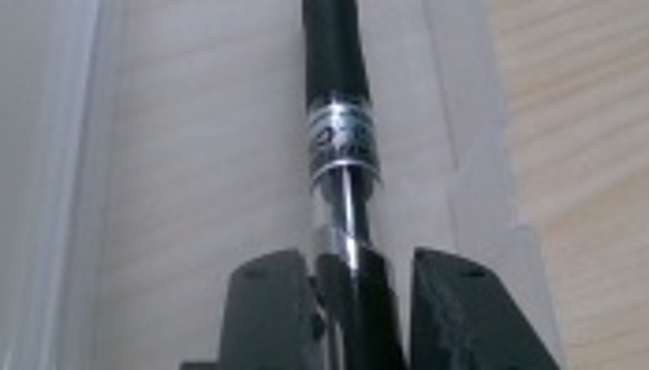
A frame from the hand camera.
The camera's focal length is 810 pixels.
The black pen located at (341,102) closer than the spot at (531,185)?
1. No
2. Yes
2.
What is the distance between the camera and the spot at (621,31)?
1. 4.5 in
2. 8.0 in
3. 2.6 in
2.
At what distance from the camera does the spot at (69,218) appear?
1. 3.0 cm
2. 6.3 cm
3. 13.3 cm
3.
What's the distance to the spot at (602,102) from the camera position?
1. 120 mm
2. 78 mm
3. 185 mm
3.
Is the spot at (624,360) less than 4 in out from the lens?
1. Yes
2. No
2.
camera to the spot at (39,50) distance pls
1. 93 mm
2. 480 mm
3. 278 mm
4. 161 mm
4.
